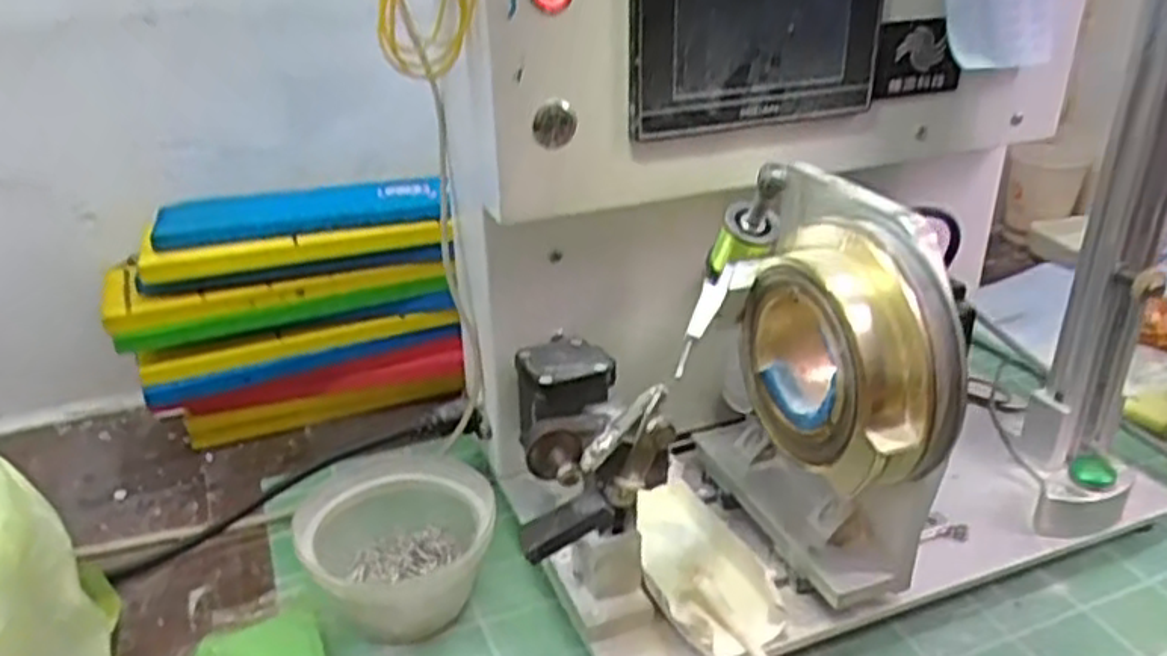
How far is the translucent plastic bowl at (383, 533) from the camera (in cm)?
48.0
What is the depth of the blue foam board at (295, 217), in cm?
59.8
